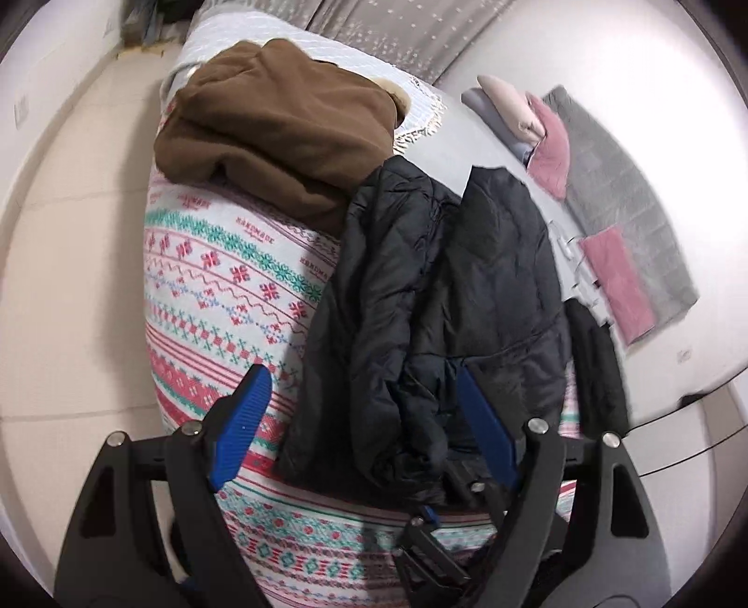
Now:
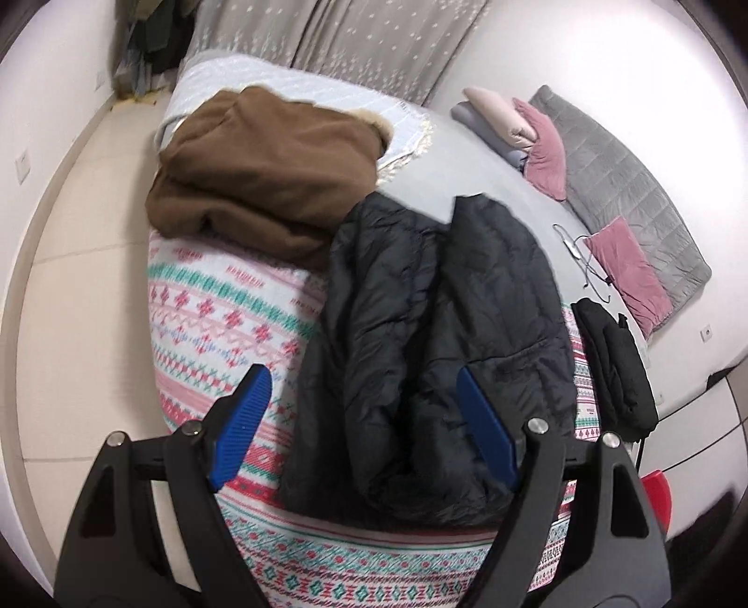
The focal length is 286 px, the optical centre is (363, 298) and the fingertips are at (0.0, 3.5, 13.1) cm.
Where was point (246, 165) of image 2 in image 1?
[271, 113]
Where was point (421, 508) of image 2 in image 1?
[419, 489]
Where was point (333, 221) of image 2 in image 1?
[352, 183]
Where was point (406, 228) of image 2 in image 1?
[426, 195]
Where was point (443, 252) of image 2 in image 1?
[450, 232]
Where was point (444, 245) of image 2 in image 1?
[452, 223]
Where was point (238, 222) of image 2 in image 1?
[254, 172]
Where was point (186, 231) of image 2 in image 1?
[196, 176]
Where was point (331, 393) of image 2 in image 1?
[338, 360]
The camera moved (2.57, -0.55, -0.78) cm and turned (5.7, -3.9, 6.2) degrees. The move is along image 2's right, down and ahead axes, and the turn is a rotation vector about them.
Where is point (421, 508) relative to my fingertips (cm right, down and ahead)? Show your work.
In image 1: (419, 489)
Lens distortion: too large to triangulate
Depth ≈ 12.7 cm
Right of the camera ≈ 3.2 cm
Down from the camera ≈ 11.8 cm
Offset = (right, down, depth) - fingertips = (3.2, 11.8, 12.7) - (0.0, 3.5, 13.1) = (3.2, 8.3, -0.4) cm
Between the fingers? no
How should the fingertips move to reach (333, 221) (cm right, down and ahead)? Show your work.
In image 1: (352, 183)
Lens distortion: small
Corrected for the turn = (352, 183) rotated by (-5.7, 3.9, -6.2) degrees = (361, 216)
Disparity in x = 361 - 333 = 28 px
Pixels from centre = 361 - 363 = -2 px
Depth = (focal length * move right - pixels from centre * move ahead) / disparity = (286 * 2.57 - (-2) * (-0.78)) / 28 = (735.02 - 1.56) / 28 = 733.46 / 28 = 26.2 cm
Right of the camera ≈ -2.9 cm
Down from the camera ≈ -7.3 cm
Offset = (right, down, depth) - fingertips = (-2.9, -7.3, 26.2) - (0.0, 3.5, 13.1) = (-2.9, -10.8, 13.1) cm
Between the fingers? no
